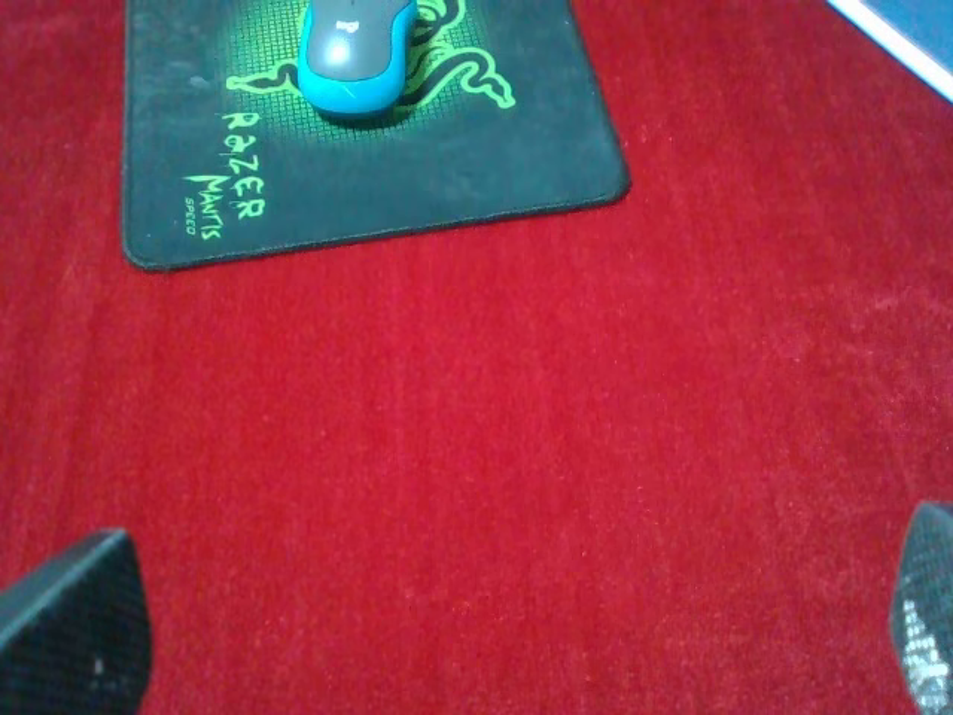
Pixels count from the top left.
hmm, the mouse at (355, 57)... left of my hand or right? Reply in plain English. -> In this image, the mouse at (355, 57) sits on the gripper's left.
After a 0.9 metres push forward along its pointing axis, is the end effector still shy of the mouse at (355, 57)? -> Nope.
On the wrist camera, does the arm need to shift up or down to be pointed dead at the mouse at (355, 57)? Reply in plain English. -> In the camera picture, the jaws need to travel toward the mouse at (355, 57) by going up.
